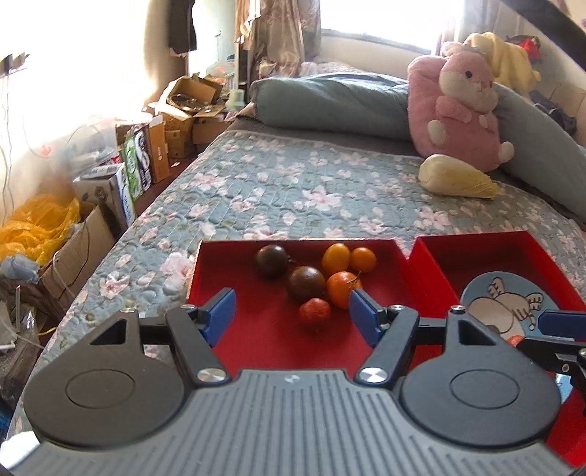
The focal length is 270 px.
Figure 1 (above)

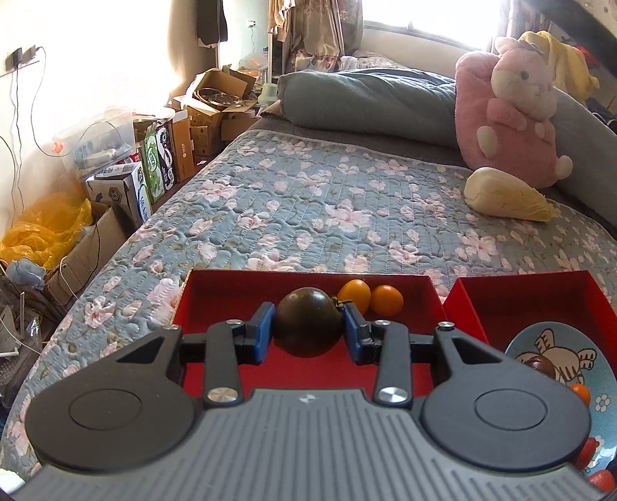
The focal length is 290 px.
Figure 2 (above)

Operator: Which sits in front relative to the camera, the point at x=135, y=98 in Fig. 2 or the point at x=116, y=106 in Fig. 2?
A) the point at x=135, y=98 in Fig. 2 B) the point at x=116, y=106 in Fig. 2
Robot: B)
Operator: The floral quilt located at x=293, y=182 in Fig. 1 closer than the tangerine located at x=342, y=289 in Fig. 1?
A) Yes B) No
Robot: B)
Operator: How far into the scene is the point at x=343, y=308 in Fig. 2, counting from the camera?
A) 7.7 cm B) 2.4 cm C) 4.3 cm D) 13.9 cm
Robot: D)
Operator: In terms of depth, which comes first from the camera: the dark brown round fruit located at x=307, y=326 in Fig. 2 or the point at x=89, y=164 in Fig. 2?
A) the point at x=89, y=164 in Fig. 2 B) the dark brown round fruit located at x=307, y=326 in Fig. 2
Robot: B)
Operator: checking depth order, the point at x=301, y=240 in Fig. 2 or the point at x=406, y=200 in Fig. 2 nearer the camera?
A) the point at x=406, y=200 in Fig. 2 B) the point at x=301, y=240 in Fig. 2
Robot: B)
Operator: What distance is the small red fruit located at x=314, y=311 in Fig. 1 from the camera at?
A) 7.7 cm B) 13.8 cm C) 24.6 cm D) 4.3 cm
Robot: C)
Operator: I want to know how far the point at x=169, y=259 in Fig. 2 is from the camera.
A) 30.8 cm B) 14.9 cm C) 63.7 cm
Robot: A)
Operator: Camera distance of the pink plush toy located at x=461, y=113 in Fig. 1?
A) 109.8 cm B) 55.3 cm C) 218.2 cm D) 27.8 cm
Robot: B)
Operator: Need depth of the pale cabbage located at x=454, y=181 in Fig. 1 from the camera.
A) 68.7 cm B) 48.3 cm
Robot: B)
